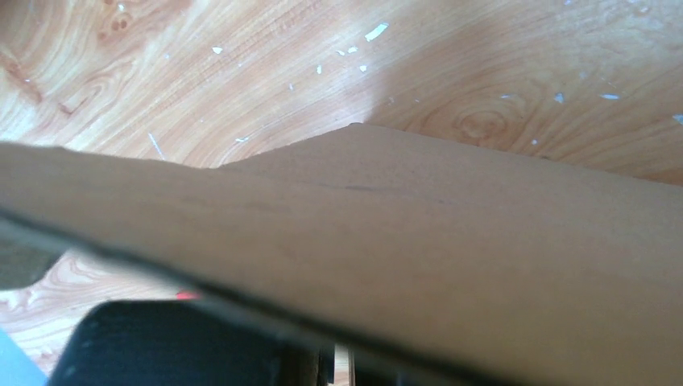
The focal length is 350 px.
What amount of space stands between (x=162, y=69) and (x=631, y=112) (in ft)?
0.61

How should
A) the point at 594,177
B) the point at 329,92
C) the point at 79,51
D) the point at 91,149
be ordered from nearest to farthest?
the point at 594,177
the point at 329,92
the point at 79,51
the point at 91,149

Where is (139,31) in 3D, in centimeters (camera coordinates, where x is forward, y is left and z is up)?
(15.7, 9.5, 7.5)

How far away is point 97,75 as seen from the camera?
0.580 feet

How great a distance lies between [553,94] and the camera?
0.375 ft

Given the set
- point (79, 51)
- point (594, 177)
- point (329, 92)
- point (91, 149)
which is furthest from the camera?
point (91, 149)

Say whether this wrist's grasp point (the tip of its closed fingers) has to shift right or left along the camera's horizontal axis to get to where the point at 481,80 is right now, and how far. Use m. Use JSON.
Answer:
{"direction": "right", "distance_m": 0.047}

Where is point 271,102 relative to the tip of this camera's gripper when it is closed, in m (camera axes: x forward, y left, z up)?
(0.001, 0.032, 0.058)

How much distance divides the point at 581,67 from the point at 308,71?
0.310 feet

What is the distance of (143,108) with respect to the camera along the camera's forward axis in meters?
0.18

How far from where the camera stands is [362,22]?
0.12 metres

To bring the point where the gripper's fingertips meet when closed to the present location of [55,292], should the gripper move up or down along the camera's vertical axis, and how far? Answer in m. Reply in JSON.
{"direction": "down", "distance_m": 0.068}

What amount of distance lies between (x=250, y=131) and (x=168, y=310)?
5.38 inches

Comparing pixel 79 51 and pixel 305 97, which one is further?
pixel 79 51

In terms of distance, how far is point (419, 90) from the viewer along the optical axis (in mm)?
128

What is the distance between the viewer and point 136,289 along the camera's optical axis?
0.26 m

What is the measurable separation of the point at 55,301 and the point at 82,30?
27.1 centimetres

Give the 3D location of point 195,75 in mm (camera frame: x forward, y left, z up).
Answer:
(157, 69, 55)

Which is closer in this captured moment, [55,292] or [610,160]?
[610,160]

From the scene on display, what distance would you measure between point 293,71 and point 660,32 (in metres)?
0.12

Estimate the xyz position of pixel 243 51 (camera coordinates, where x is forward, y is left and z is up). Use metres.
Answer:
(0.144, 0.043, 0.060)

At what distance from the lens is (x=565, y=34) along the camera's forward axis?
0.348ft

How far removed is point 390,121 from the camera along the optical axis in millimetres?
137

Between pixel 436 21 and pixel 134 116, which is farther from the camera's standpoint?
pixel 134 116

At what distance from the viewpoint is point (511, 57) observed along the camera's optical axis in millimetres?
113

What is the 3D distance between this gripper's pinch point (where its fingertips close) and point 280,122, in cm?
5.7

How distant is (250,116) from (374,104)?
58 millimetres
